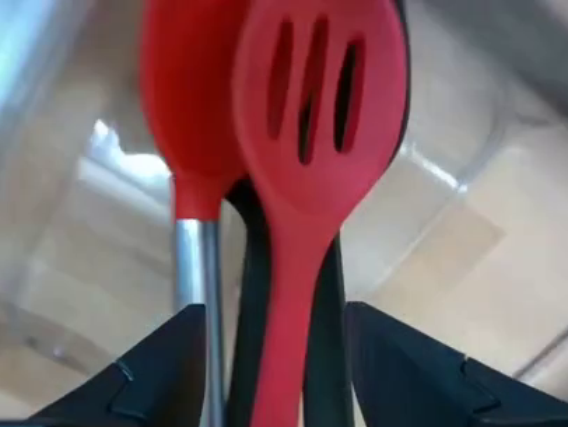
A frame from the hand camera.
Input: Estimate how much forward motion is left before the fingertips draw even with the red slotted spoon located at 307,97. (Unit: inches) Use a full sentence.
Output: The approach depth from the fingertips to the red slotted spoon located at 307,97 is about 2.5 in.
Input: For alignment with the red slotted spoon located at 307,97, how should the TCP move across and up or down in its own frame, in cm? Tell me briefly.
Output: It's 1.1 cm right and 5.0 cm up.
